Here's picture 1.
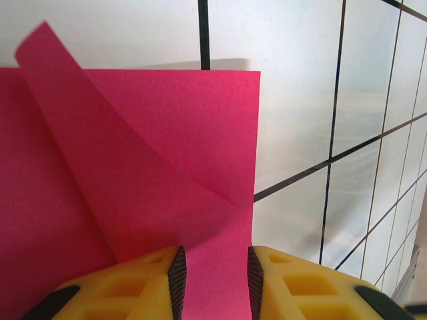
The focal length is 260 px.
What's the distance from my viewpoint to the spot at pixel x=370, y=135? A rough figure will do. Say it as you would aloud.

twenty-one centimetres

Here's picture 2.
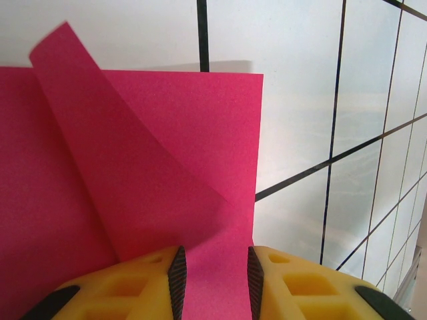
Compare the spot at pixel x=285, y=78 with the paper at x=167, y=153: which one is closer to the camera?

the paper at x=167, y=153

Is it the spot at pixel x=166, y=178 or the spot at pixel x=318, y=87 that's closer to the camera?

the spot at pixel x=166, y=178

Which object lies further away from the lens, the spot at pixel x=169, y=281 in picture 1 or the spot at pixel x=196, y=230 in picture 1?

the spot at pixel x=196, y=230 in picture 1

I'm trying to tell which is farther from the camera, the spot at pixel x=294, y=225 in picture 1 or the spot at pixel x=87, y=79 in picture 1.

the spot at pixel x=294, y=225 in picture 1

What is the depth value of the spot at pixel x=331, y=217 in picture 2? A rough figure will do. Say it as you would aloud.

eighteen centimetres

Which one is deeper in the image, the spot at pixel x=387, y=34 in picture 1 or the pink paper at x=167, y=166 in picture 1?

the spot at pixel x=387, y=34 in picture 1

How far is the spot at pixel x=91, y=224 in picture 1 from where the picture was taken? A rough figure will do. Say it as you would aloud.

seven centimetres

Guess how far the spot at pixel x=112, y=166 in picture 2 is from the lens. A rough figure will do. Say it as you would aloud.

seven centimetres

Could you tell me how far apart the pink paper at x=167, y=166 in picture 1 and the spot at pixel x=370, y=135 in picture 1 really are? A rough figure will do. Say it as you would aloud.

nineteen centimetres

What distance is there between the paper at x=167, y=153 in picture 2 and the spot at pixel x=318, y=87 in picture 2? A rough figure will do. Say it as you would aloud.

ten centimetres

